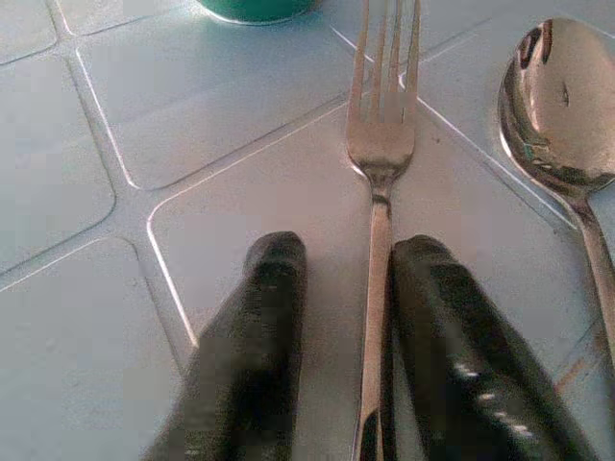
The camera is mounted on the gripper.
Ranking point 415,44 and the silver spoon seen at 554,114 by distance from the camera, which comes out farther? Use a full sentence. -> Seen from the camera, of point 415,44 and the silver spoon seen at 554,114 the further one is point 415,44.
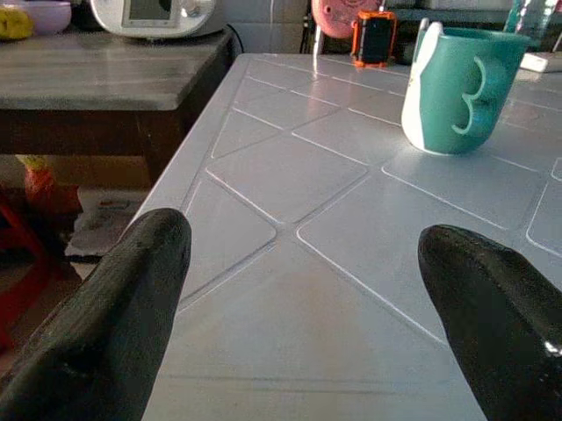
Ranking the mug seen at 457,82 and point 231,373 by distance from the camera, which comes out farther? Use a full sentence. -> Seen from the camera, of the mug seen at 457,82 and point 231,373 the further one is the mug seen at 457,82.
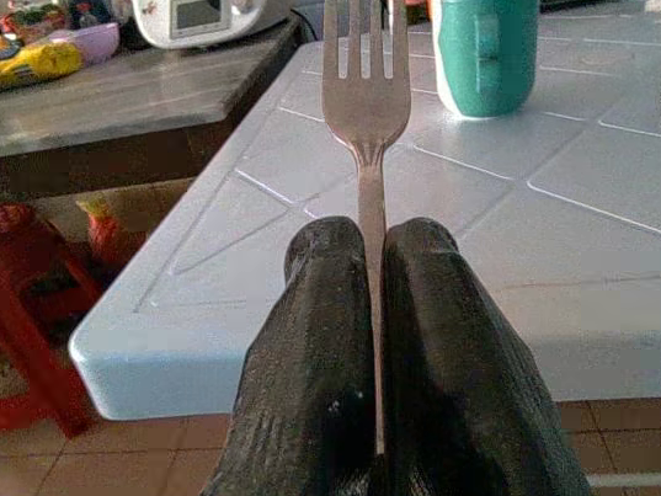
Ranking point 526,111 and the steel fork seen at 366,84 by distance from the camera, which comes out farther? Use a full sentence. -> Seen from the camera, of point 526,111 and the steel fork seen at 366,84 the further one is point 526,111.
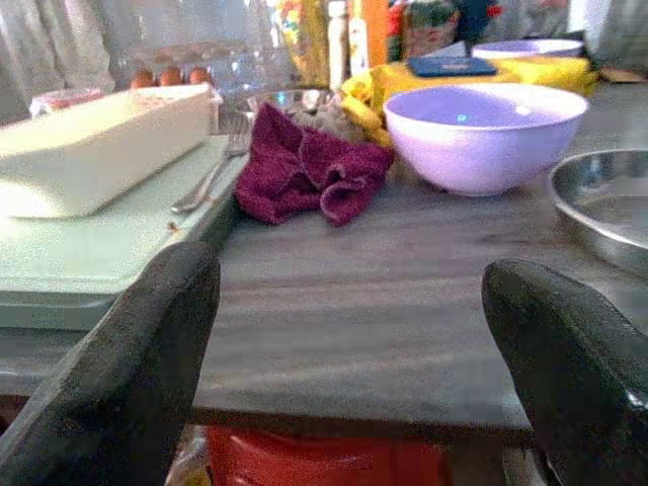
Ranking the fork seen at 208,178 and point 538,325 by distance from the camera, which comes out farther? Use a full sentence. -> Seen from the camera, of the fork seen at 208,178 and point 538,325 the further one is the fork seen at 208,178.
